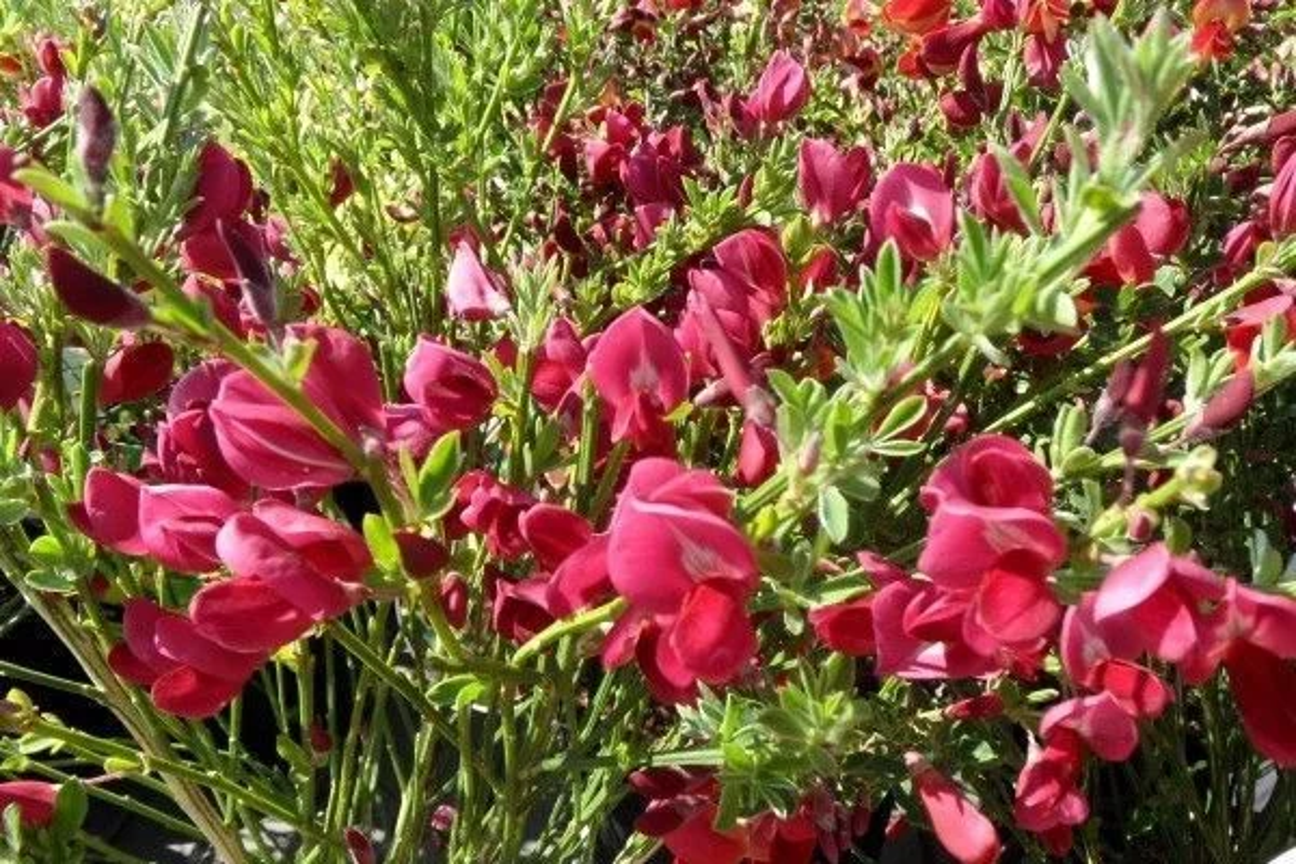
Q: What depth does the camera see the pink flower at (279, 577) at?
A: 26.5 centimeters
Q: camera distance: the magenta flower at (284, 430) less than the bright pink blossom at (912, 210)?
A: yep
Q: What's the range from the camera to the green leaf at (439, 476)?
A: 26.3 centimeters
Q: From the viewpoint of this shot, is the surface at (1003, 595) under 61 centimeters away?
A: yep
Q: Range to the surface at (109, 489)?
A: 29.2 centimeters
